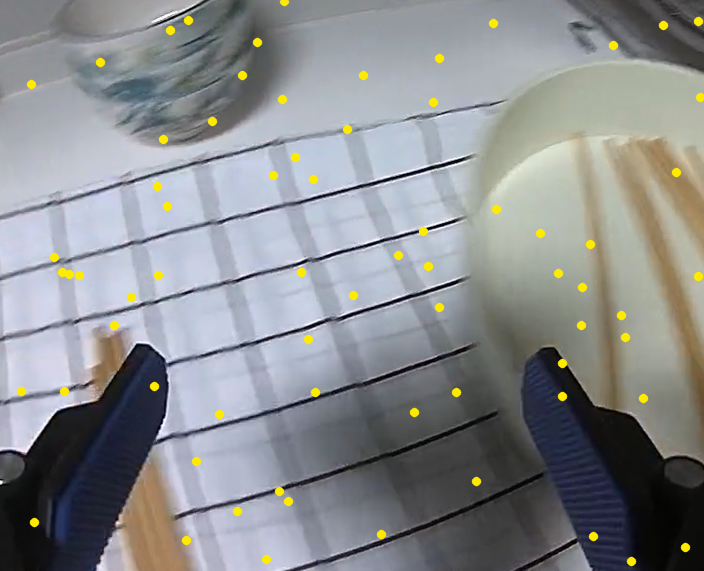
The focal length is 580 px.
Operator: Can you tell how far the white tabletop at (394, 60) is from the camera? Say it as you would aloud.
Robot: forty-three centimetres
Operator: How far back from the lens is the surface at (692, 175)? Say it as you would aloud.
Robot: thirty-four centimetres
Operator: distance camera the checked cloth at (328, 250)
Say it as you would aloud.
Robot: thirty-three centimetres
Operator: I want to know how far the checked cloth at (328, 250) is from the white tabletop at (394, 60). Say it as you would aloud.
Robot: nineteen centimetres
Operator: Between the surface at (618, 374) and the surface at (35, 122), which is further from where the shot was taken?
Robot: the surface at (35, 122)
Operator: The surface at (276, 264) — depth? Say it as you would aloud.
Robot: thirty-two centimetres
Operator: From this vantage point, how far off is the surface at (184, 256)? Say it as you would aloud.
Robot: thirty-two centimetres
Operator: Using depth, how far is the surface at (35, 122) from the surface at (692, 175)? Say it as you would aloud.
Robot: forty-seven centimetres
